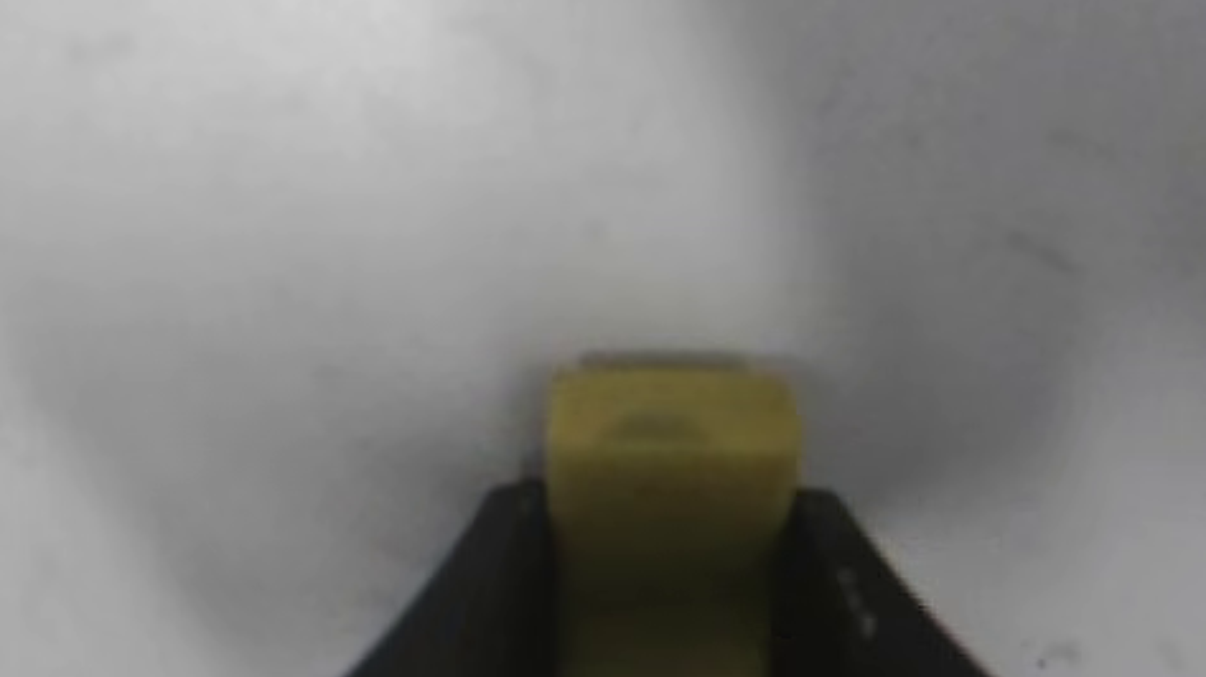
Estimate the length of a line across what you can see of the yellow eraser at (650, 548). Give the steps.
True size ≈ 1.9 cm
Edges: (555, 548), (772, 548)
Apparent size = 772 - 555 = 217 px
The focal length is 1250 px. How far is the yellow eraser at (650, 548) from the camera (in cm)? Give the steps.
Distance from the camera = focal length × true size / apparent size = 1250 × 1.9 / 217 = 10.9 cm
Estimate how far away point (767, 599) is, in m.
0.112
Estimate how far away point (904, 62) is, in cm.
10.8
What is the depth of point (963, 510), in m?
0.129
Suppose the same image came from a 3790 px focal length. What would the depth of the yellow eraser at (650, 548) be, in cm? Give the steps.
Distance from the camera = focal length × true size / apparent size = 3790 × 1.9 / 217 = 33.2 cm
